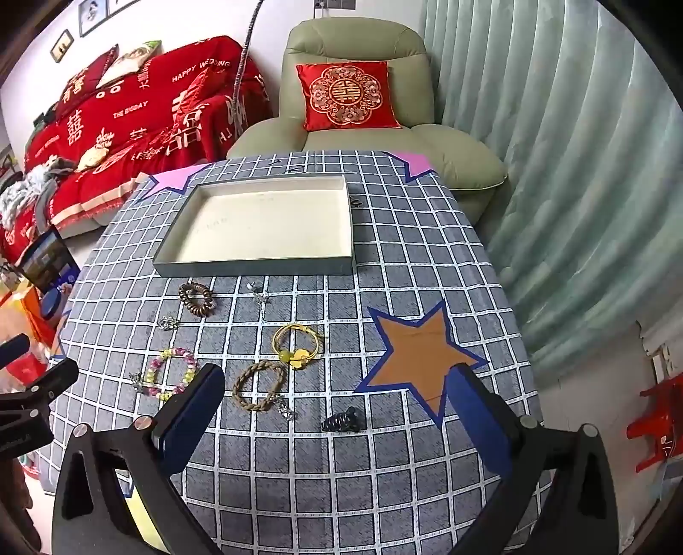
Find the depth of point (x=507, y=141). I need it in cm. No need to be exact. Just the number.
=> 71
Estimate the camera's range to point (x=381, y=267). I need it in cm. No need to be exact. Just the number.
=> 36
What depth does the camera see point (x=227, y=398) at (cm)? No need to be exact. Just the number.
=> 25
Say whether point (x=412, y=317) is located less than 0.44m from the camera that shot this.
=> Yes
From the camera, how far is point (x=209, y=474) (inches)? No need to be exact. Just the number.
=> 8
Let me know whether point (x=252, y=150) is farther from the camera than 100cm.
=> No
